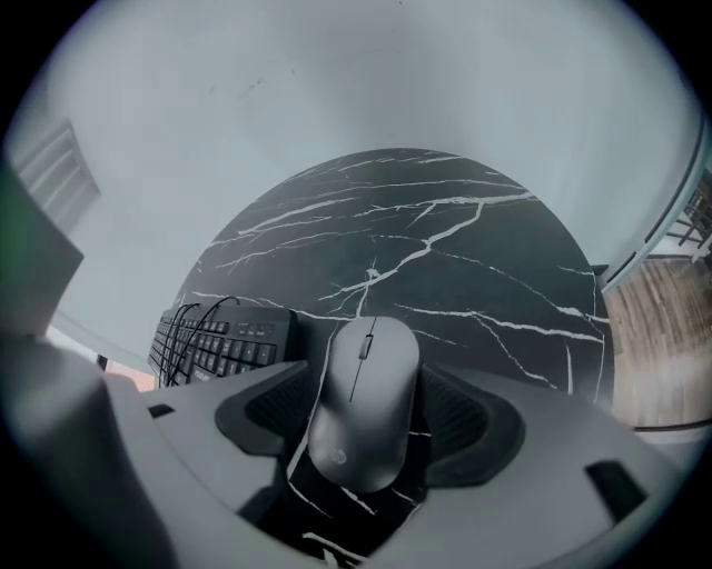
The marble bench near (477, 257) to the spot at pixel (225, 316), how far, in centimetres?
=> 27.2 centimetres
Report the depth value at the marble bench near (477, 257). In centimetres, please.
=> 13.6 centimetres
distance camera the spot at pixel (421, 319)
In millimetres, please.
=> 126 millimetres
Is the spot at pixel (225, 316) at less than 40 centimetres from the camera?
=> yes
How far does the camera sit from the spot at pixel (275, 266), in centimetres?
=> 22.8 centimetres
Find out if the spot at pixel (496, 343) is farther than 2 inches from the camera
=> yes
